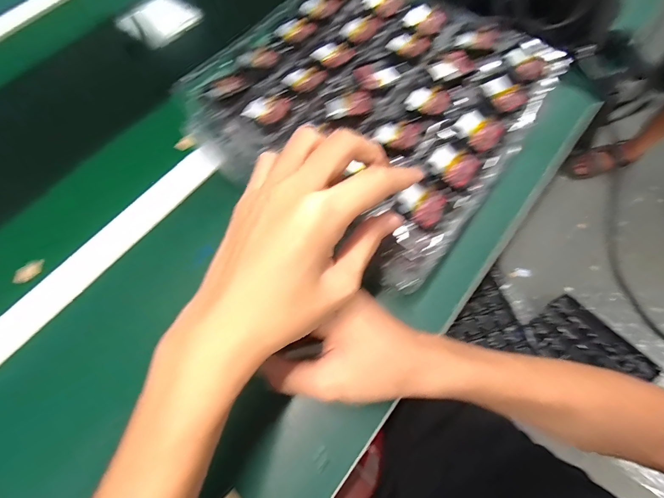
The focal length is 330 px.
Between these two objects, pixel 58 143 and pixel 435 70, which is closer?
pixel 435 70

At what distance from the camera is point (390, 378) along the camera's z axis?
24.4cm

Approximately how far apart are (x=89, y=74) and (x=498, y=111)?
3.156ft

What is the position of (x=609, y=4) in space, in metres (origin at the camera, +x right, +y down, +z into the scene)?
(0.344, -0.303, 0.413)

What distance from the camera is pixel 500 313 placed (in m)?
0.954

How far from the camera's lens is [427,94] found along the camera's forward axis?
30.8cm

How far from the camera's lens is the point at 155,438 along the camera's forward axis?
170mm

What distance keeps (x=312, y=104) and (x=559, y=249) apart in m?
1.096

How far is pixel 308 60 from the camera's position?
33.6cm

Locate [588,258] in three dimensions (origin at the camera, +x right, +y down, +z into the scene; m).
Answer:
(0.820, 0.032, 1.068)

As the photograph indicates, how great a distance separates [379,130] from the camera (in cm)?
29.8

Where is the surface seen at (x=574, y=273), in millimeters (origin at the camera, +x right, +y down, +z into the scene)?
(782, 79, 1077)

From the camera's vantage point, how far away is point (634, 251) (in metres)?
1.096

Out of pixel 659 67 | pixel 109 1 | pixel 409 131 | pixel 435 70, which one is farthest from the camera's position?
pixel 659 67

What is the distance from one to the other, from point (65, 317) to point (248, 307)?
0.807 feet

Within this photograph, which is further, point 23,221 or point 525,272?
point 525,272

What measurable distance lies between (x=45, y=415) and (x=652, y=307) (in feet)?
4.717

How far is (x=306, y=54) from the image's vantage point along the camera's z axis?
34.2 centimetres

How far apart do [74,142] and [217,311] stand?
0.941m

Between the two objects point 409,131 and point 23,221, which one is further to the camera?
point 23,221

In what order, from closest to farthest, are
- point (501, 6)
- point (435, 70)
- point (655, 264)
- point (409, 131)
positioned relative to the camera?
point (409, 131)
point (435, 70)
point (501, 6)
point (655, 264)

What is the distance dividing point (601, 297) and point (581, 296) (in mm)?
76

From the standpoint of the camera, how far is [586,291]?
1.080 meters
